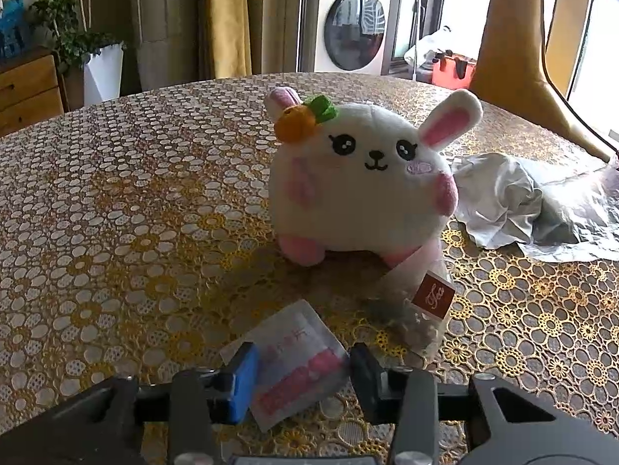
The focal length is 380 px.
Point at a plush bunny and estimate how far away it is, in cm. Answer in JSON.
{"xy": [356, 180], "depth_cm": 18.4}
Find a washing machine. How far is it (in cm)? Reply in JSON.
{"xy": [345, 24], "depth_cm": 162.1}
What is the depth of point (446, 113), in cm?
18.1
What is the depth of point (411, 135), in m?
0.189
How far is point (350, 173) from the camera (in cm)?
18.4
